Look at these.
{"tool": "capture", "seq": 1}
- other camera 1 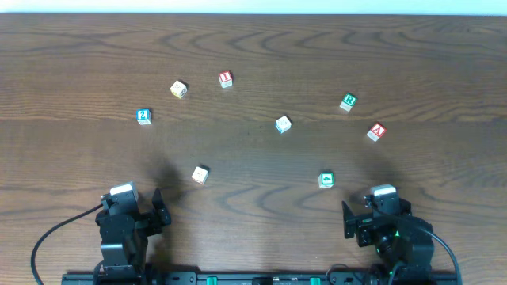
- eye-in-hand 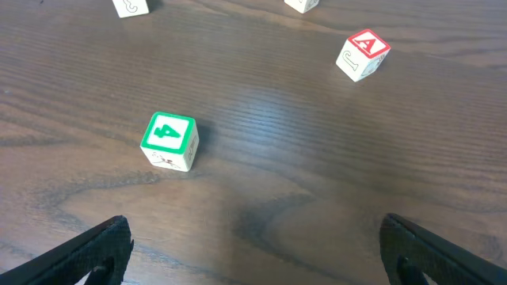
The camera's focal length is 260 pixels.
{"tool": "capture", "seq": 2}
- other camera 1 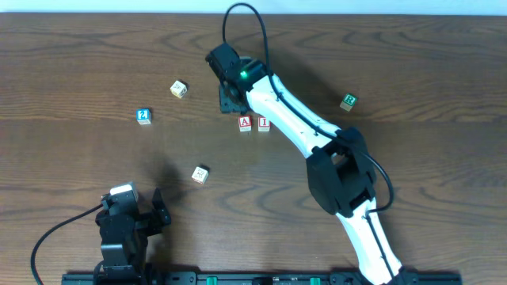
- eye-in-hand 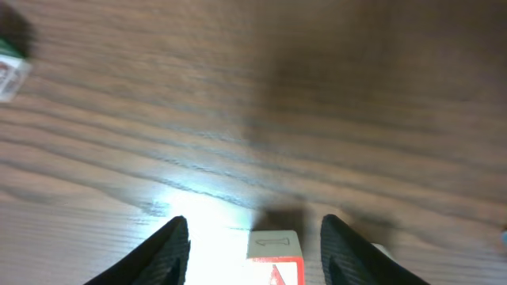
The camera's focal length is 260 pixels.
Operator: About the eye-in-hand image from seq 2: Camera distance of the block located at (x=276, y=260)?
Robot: 13.1 cm
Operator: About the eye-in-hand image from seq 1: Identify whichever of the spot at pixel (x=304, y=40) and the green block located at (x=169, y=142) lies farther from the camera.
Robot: the spot at pixel (x=304, y=40)
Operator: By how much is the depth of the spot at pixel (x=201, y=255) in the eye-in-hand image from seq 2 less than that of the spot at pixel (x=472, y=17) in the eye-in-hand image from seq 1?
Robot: 14.4 cm
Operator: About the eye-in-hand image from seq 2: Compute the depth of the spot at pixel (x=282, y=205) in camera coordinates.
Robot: 15.9 cm
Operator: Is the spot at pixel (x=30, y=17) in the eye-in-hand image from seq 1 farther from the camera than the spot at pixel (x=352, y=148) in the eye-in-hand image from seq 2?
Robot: yes
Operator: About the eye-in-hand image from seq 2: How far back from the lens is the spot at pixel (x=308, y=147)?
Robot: 15.4 cm
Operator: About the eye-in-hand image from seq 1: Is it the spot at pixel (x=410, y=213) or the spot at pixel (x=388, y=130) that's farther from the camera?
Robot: the spot at pixel (x=388, y=130)
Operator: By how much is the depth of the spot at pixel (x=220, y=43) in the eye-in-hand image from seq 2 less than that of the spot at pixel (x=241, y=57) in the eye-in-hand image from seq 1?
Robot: 10.0 cm
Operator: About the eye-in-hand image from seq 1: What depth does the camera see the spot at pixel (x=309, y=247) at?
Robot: 17.3 cm
